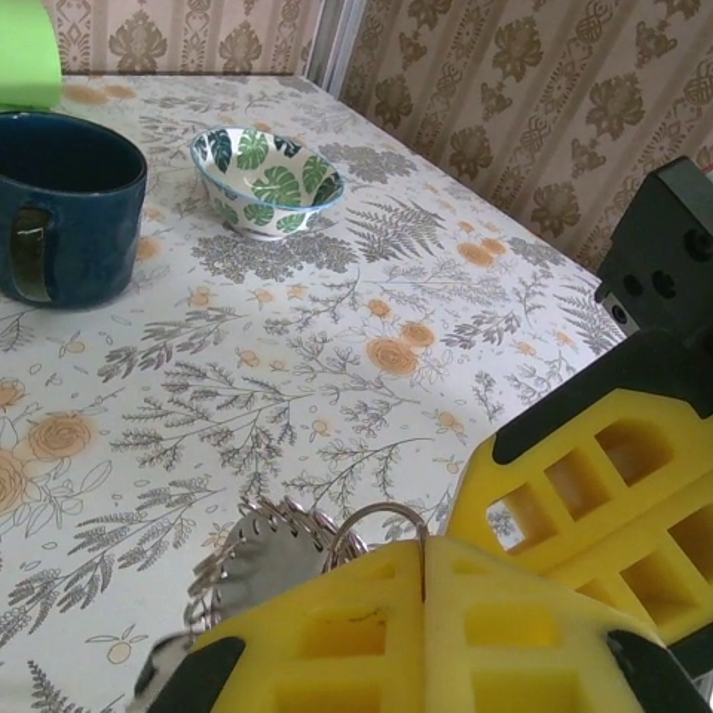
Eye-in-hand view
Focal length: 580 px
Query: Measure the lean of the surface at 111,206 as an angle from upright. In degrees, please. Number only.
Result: 3
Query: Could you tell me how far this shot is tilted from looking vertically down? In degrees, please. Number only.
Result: 50
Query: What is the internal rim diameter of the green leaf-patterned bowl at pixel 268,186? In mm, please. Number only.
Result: 114
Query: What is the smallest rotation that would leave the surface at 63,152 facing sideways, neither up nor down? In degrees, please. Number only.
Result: 18
